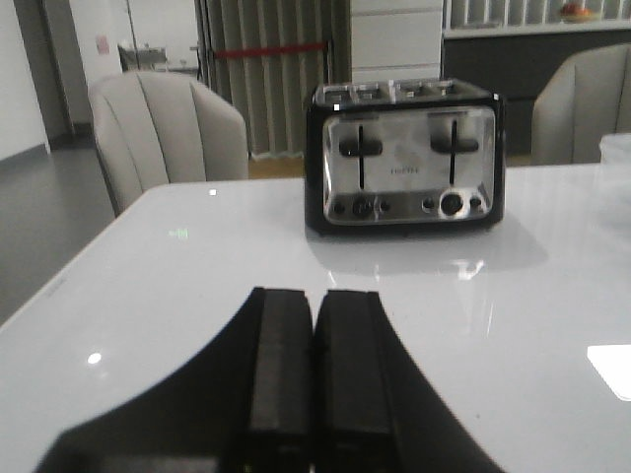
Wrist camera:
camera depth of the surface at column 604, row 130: 1610 millimetres
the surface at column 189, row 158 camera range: 1649 millimetres
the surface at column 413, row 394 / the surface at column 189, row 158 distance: 1647 millimetres
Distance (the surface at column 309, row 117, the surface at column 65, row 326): 355 millimetres
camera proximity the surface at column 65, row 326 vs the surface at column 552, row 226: the surface at column 65, row 326
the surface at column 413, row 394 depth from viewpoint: 79 millimetres
